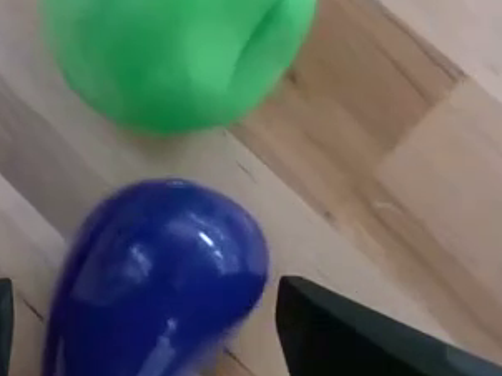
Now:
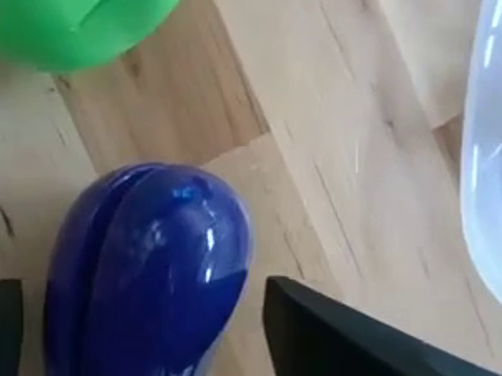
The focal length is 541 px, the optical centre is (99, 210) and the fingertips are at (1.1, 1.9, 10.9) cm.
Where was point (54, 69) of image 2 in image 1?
[219, 126]
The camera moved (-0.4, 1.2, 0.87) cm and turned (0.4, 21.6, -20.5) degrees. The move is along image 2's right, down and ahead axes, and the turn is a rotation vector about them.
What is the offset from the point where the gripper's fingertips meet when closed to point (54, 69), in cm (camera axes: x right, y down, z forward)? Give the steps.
Same point in image 1: (219, 126)
Lens distortion: small
Corrected for the turn = (219, 126) rotated by (-0.4, -21.6, 20.5) degrees = (38, 142)
Shift in y = 142 - 69 = 73 px
Pixels from centre = 142 - 210 = -68 px
Depth = (focal length · move down - pixels from centre · move ahead) / shift = (541 · 1.2 - (-68) · 0.87) / 73 = (649.2 - (-59.16)) / 73 = 708.36 / 73 = 9.7 cm
Right of the camera = (x - centre x) · depth / focal length = (54 - 99) · 9.7 / 541 = -0.8 cm
Down from the camera = (y - centre y) · depth / focal length = (69 - 210) · 9.7 / 541 = -2.5 cm
Offset = (right, down, depth) - fingertips = (-0.8, -2.5, 9.7) - (1.1, 1.9, 10.9) = (-1.9, -4.4, -1.2) cm
Between the fingers? no
